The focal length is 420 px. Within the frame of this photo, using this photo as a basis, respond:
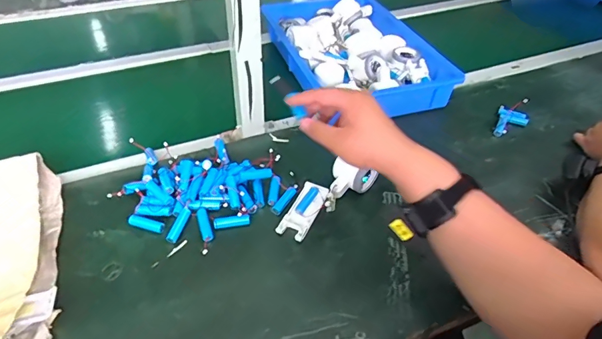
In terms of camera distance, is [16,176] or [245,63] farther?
[245,63]

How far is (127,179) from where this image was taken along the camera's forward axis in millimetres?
647

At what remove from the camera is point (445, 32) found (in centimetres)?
142.8

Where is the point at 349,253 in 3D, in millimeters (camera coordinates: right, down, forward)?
(66, 113, 574)

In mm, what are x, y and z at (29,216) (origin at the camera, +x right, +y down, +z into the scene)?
(-339, 58, 525)

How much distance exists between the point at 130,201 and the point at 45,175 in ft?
0.39

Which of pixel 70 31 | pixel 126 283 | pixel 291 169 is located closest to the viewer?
pixel 126 283

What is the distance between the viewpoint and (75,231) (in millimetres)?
584

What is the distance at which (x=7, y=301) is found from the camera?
1.526 feet

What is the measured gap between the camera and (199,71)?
123.0cm

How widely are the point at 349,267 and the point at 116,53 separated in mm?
1004

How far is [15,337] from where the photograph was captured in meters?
0.47

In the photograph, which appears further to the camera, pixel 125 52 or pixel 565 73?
pixel 125 52

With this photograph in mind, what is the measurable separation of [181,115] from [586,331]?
4.044ft

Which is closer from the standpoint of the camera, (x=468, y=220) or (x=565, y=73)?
(x=468, y=220)

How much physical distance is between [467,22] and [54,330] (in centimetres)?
133.7

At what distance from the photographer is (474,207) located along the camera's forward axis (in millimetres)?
452

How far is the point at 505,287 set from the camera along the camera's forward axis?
0.45 meters

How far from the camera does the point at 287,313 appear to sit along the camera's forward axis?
513 mm

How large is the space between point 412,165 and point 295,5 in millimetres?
672

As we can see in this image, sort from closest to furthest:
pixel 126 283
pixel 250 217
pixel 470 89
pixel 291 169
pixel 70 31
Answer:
pixel 126 283 → pixel 250 217 → pixel 291 169 → pixel 470 89 → pixel 70 31

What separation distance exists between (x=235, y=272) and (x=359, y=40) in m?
0.55

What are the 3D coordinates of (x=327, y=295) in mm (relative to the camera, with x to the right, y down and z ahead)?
(33, 156, 528)
